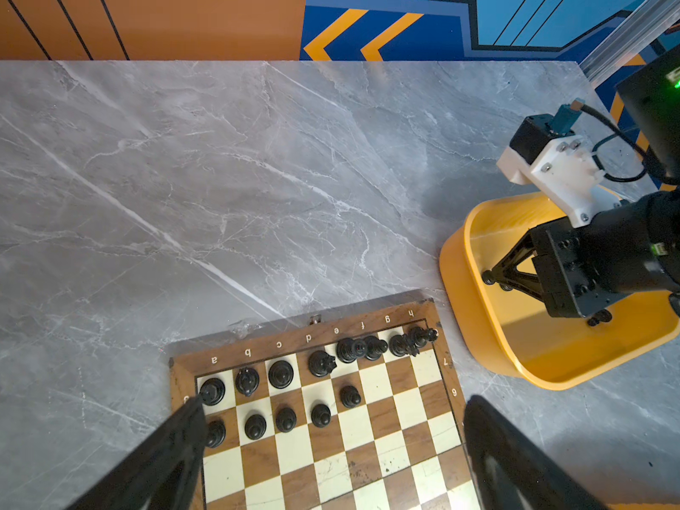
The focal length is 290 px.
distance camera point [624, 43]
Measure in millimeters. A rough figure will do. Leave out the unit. 514
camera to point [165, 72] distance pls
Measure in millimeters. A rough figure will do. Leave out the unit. 314
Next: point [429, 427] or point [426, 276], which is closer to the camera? point [429, 427]
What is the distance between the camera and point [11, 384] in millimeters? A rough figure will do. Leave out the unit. 204
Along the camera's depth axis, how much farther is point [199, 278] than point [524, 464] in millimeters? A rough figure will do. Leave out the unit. 188
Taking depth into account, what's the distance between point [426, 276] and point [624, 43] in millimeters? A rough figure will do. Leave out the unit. 596
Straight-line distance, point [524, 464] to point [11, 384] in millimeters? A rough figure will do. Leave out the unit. 313
